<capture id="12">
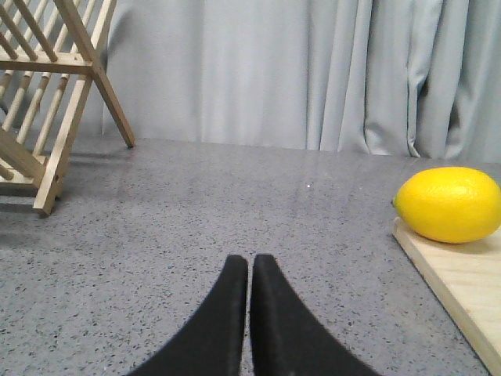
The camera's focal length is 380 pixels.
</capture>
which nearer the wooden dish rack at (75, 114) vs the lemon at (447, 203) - The lemon
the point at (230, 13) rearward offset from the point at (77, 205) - 22.7 cm
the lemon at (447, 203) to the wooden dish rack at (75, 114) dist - 38.4 cm
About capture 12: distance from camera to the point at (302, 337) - 7.3 cm
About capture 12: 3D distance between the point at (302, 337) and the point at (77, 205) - 39.7 cm
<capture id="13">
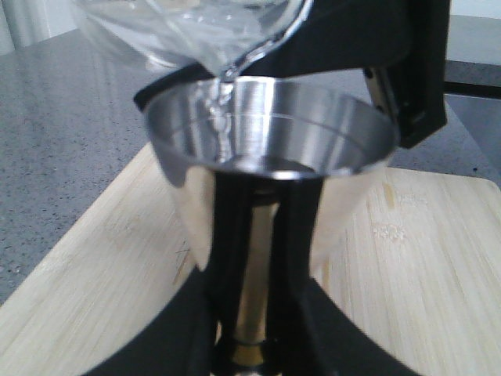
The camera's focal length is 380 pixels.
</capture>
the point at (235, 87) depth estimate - 10.7 cm
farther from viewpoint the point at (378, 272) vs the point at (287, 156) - The point at (378, 272)
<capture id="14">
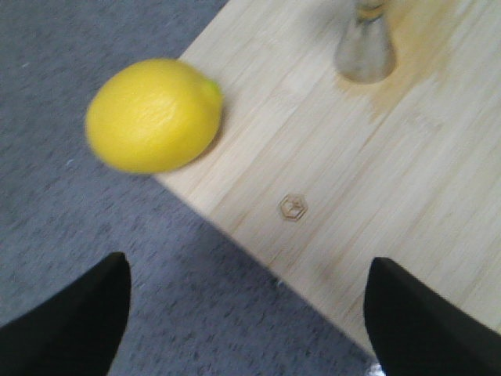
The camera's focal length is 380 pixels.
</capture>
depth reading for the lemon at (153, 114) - 20.9 cm
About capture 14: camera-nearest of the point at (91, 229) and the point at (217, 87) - The point at (217, 87)
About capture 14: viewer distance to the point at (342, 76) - 26.0 cm
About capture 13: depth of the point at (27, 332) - 16.8 cm
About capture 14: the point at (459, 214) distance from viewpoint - 22.0 cm
